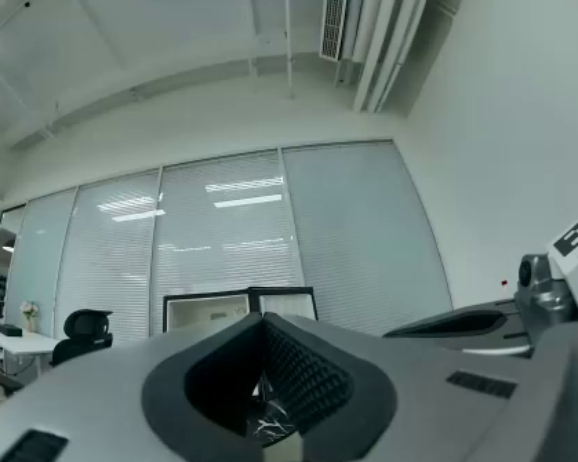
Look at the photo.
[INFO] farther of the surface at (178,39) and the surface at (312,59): The surface at (312,59)
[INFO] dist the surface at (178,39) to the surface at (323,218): 222 cm
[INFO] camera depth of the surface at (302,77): 204 cm
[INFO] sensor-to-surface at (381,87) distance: 170 cm
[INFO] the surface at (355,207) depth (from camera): 161 cm
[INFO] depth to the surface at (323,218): 157 cm
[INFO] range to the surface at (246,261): 144 cm
